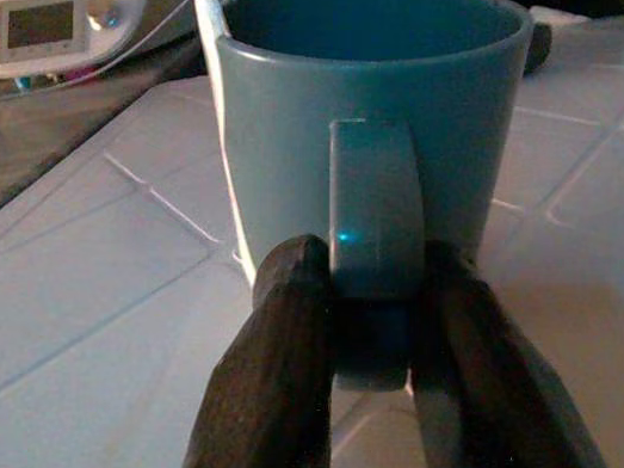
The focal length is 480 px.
How far is the point at (178, 377) from the small display located at (39, 20)? Round it.
0.61 metres
How far is the point at (22, 311) from the point at (506, 20)? Round it.
0.23 metres
How far is the point at (605, 87) from the point at (60, 457)? Round it.
0.36 metres
How far is the point at (377, 270) from the point at (18, 189)? Round it.
0.37 metres
Let me know the depth of the small display located at (39, 20). Round it.
0.60 metres
